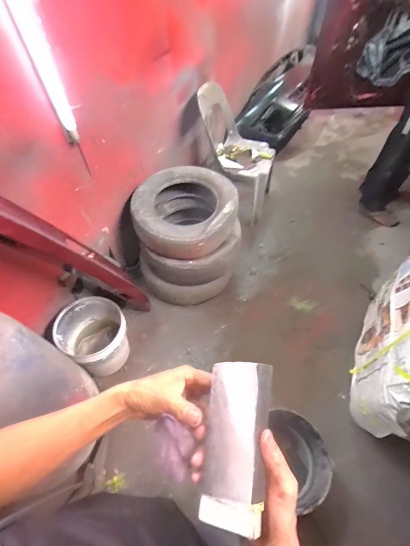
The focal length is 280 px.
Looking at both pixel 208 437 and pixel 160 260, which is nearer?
pixel 208 437

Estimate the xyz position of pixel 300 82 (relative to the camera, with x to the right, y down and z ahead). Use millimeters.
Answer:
(740, -1475, 2182)

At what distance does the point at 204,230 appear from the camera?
126.6cm

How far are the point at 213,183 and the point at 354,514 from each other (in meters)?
1.568

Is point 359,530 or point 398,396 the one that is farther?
point 359,530

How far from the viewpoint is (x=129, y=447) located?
125.6 cm

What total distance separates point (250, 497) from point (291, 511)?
0.048 meters

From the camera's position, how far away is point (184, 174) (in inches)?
58.57

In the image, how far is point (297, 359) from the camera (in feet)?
4.820

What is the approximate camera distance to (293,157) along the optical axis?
229.7 centimetres

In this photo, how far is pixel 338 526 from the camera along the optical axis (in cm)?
114.2

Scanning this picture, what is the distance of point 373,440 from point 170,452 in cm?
120.7

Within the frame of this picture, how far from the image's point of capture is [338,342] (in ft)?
4.746

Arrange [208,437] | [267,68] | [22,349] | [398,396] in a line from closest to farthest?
[208,437] < [22,349] < [398,396] < [267,68]

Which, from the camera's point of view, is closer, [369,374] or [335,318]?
[369,374]

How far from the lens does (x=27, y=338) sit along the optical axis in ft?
2.502

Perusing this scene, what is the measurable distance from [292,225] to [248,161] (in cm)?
52.6

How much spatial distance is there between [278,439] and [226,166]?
140.4cm

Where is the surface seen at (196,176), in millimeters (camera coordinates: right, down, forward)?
(-46, -502, 1475)

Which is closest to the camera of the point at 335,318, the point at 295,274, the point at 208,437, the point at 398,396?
the point at 208,437

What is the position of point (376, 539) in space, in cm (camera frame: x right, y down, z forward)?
(64.8, 100.7, 106.5)

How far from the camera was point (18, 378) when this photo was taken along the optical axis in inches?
26.66

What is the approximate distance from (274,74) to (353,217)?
56.48 inches
